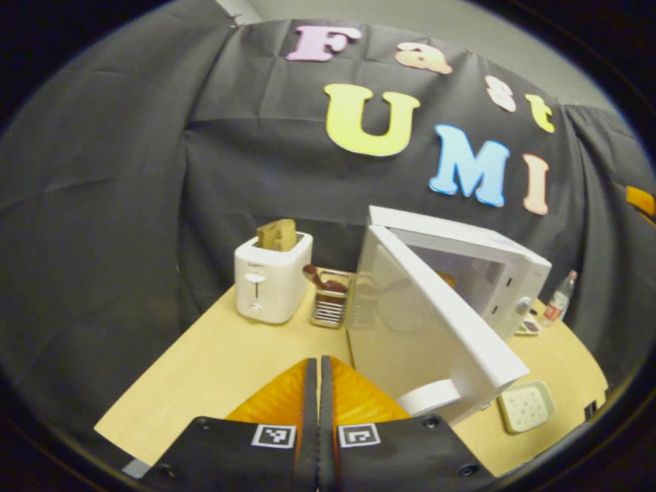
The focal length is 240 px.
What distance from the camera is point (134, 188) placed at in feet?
1.660

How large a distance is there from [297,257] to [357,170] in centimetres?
48.9

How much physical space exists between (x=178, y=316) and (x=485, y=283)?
1.057 meters

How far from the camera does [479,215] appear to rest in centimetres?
84.8

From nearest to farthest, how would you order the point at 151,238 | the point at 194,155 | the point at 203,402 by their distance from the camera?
the point at 203,402, the point at 151,238, the point at 194,155

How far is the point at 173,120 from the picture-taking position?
57.3cm

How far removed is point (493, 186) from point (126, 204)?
1.330 meters

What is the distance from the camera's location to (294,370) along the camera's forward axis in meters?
0.117

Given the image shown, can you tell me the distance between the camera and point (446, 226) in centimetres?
54.6

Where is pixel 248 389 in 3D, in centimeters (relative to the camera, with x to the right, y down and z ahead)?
(-12.4, 25.5, 29.0)

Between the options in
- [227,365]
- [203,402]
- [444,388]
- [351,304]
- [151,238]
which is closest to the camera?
[444,388]

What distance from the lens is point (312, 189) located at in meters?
0.792

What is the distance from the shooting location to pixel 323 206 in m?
0.811

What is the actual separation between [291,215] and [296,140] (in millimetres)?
303

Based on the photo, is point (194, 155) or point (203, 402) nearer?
point (203, 402)

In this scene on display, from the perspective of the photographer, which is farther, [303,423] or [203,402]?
[203,402]

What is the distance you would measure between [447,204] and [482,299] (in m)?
0.492

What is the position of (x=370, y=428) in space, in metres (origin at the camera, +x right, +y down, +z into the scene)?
(0.016, 0.072, 0.058)

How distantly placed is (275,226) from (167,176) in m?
0.499

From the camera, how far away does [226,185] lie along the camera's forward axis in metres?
0.757

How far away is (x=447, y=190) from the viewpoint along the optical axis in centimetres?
81.3

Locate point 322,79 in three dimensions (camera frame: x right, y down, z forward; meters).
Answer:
(-0.012, -0.727, 0.681)
